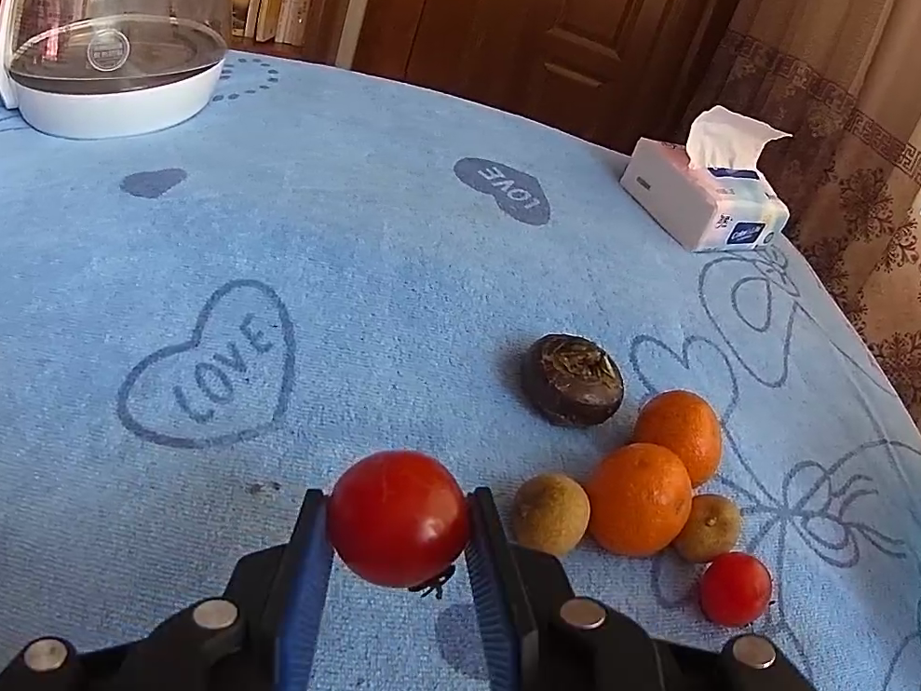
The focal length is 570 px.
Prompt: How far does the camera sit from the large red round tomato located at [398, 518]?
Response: 107 mm

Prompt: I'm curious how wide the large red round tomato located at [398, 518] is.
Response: 28 mm

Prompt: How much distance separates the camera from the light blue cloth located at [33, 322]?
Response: 183 mm

